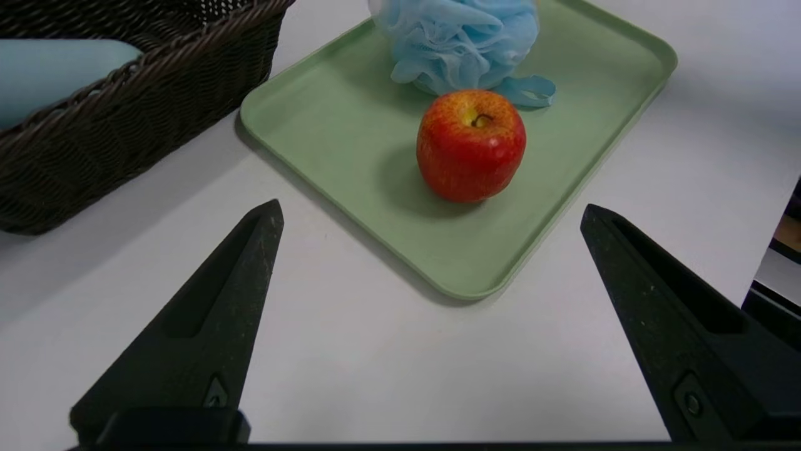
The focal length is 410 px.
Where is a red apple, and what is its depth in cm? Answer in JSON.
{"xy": [470, 145], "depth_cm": 26.5}
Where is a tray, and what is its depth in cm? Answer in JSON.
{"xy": [350, 144], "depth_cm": 34.4}
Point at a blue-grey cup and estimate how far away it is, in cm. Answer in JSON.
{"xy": [56, 76], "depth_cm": 26.3}
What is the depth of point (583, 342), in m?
0.275
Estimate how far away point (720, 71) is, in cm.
42.9
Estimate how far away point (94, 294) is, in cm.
27.0
